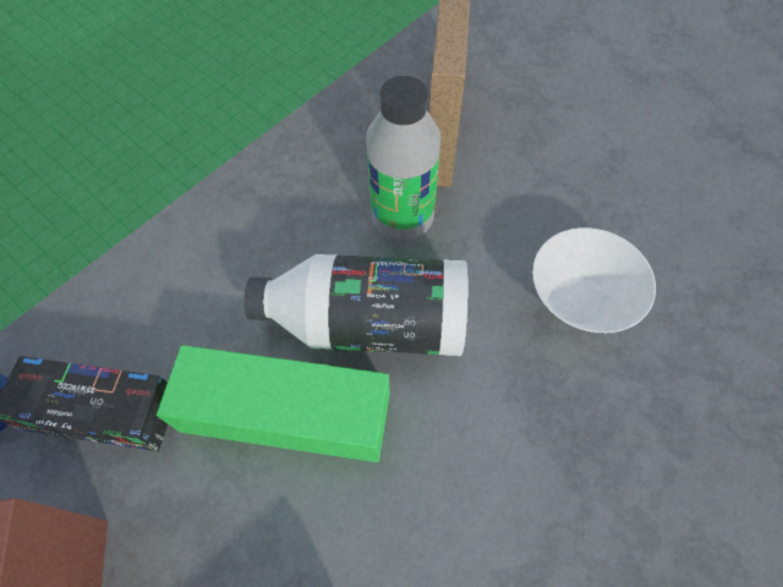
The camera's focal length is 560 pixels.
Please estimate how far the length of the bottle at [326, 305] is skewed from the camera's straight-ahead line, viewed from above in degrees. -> 85°
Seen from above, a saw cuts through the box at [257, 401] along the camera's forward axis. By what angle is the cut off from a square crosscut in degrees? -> 9°
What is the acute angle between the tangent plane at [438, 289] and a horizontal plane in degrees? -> 6°
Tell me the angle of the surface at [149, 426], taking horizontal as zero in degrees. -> 90°
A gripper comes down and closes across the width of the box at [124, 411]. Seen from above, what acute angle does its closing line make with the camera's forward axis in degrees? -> 9°
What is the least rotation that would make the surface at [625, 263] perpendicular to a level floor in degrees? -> 32°
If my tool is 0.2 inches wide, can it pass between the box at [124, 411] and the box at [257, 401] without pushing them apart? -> Yep
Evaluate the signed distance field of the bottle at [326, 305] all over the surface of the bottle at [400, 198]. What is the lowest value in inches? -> 1.7 inches
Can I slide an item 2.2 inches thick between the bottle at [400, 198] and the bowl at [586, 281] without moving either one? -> Yep
